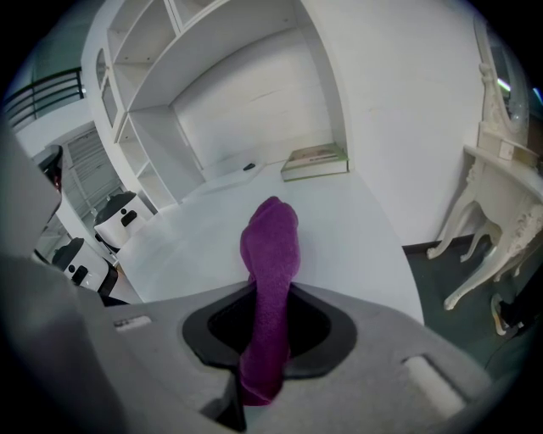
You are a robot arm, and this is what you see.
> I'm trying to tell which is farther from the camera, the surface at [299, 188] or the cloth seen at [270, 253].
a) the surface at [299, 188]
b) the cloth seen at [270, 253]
a
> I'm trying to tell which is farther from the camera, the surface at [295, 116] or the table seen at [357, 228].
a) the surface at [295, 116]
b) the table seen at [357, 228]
a
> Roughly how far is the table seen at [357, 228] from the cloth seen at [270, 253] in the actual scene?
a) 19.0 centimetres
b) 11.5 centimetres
b
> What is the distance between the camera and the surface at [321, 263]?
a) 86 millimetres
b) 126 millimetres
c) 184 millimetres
b
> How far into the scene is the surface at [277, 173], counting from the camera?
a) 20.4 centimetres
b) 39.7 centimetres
b
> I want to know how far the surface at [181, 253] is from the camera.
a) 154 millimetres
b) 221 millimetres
b
